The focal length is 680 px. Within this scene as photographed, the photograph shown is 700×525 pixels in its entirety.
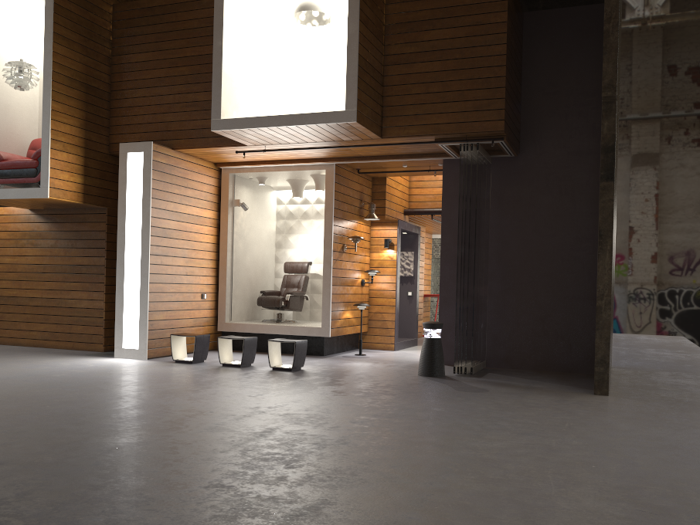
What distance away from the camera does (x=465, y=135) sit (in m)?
8.70

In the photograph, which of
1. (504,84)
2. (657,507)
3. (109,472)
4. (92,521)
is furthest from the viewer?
(504,84)

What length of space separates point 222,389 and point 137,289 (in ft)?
10.7

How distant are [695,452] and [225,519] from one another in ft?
11.2

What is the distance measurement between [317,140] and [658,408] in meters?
5.33

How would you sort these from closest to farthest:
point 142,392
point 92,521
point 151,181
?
point 92,521, point 142,392, point 151,181

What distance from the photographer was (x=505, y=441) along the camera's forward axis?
497 centimetres

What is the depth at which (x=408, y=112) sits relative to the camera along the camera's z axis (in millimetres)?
8909

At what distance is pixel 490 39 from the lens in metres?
8.56

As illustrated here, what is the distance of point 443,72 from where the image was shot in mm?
8764

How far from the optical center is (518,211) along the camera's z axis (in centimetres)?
972

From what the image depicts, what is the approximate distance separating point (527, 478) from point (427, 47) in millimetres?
6315

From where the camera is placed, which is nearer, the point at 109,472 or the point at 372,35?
the point at 109,472

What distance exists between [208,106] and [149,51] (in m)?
1.40

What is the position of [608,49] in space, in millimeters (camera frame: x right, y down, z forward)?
(2742, -2256, 7299)

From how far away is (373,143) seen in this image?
30.6 feet

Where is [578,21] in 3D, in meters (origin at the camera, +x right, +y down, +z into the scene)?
(3.16, -3.33, 9.54)

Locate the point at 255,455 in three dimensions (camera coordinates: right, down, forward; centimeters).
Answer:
(-61, 125, 440)

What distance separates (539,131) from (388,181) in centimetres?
329

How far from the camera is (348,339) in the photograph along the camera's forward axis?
11.7 meters

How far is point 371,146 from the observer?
30.1 feet

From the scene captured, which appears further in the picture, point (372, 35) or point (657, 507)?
point (372, 35)
